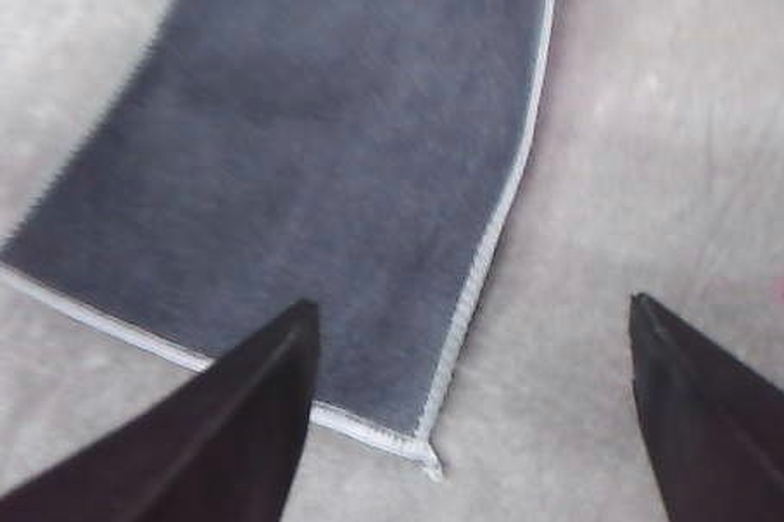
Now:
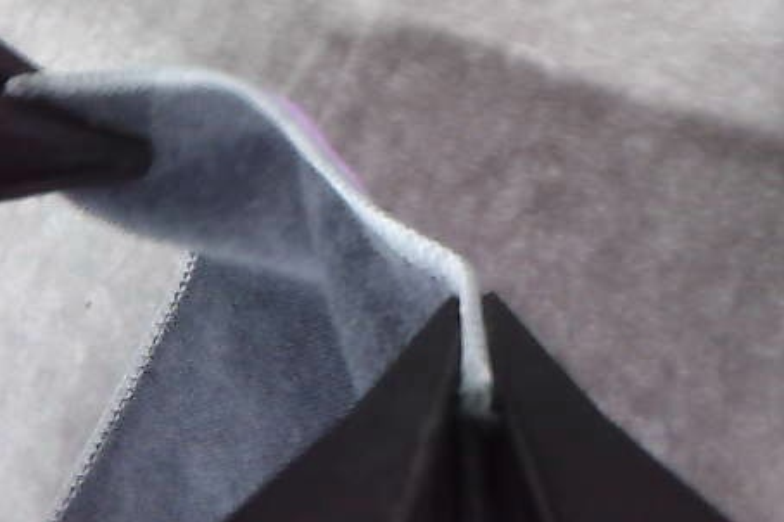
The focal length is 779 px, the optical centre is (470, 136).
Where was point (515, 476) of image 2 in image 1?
on the gripper
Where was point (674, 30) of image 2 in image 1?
out of view
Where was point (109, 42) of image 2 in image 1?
out of view
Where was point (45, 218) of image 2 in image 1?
out of view
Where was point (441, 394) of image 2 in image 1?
on the gripper
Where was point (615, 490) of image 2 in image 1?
on the gripper
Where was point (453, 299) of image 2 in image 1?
on the gripper
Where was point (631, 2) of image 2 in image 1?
out of view
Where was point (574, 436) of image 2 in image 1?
on the gripper
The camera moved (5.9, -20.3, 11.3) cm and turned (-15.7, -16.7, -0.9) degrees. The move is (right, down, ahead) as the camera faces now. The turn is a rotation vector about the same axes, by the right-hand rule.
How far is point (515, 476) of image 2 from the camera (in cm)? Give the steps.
Match in image 1: it moves with the camera, so can't triangulate
Depth by eye ≈ 8.2 cm
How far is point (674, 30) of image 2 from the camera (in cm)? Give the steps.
Match in image 1: out of view, so can't triangulate
Depth by eye ≈ 22.0 cm
